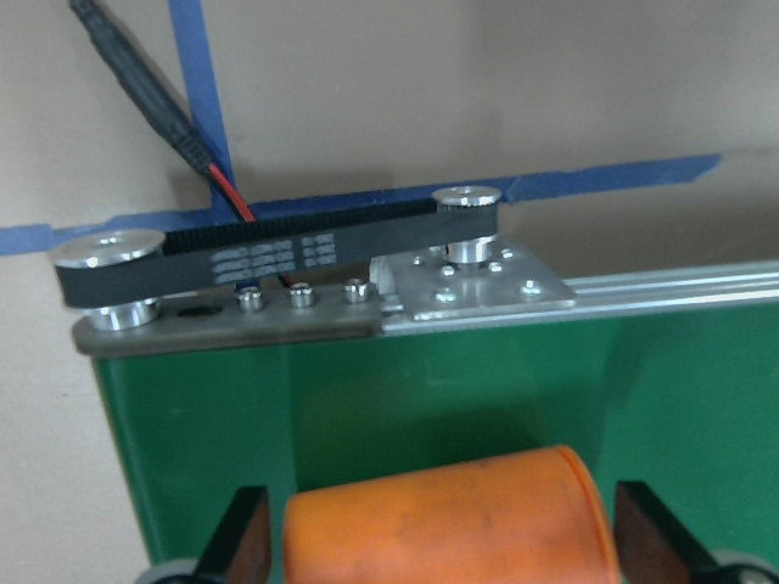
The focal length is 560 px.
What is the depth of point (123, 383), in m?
0.15
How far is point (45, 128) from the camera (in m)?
0.19
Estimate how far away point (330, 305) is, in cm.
15.4
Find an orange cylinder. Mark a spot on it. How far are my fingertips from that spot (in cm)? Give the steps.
Where the fingertips would meet: at (436, 496), depth ≈ 16.0 cm
Orange cylinder: at (515, 517), depth ≈ 14.4 cm
Ahead = object depth - fingertip depth = 14.4 - 16.0 = -1.6 cm
Right of the fingertips ≈ 1.9 cm
Down from the fingertips ≈ 0.0 cm
Straight-line distance = √(ahead² + right² + down²) = √((-1.6)² + 1.9² + 0.0²) = 2.5 cm
